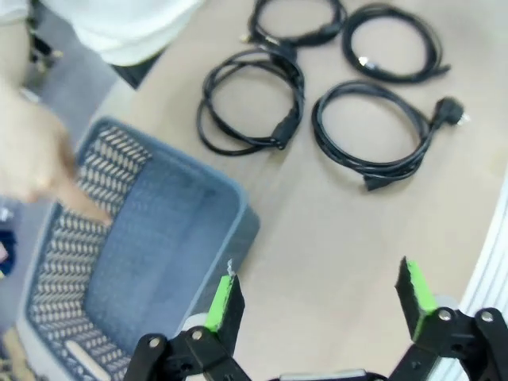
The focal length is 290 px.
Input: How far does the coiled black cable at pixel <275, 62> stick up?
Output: It stands 4.2 centimeters high.
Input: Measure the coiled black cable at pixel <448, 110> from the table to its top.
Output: It stands 3.3 centimeters high.
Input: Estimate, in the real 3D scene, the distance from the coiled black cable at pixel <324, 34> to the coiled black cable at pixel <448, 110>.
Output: It comes to 21.6 centimeters.
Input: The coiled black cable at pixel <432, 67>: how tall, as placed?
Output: I'd say 1.6 centimeters.
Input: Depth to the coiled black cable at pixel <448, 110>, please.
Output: 31.6 centimeters.
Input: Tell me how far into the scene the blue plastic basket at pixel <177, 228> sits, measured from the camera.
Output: It's 38.6 centimeters away.
